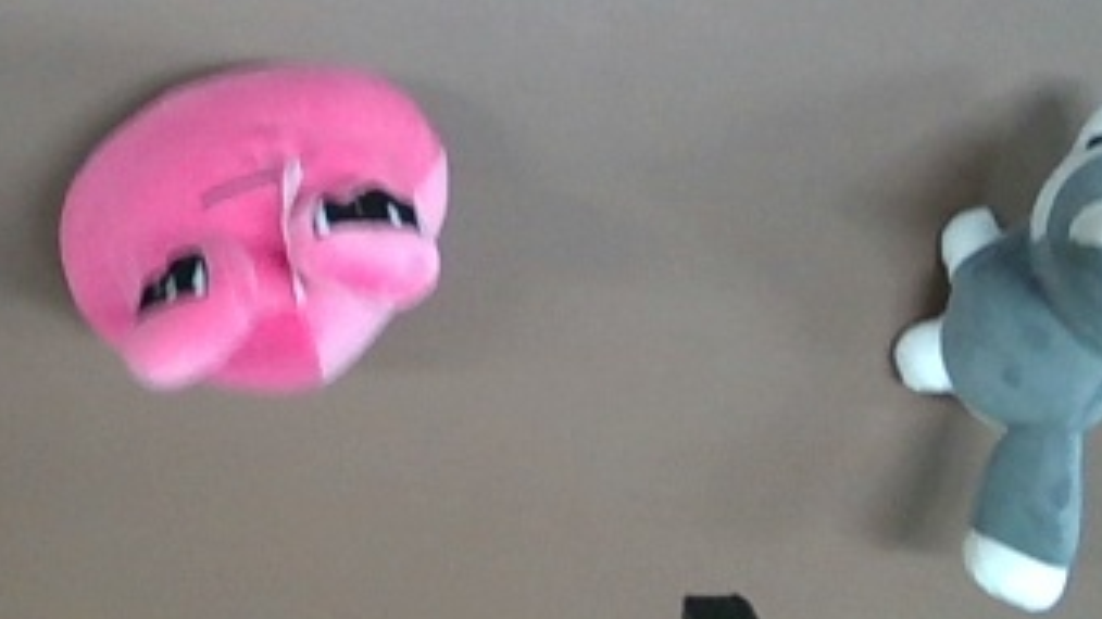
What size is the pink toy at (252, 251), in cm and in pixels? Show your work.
True size ≈ 14.8 cm
Opposite edges: (252, 70), (252, 389)
Apparent size = 389 − 70 = 319 px
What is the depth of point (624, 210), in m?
0.695
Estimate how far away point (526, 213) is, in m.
0.689
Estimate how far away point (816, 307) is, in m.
0.720
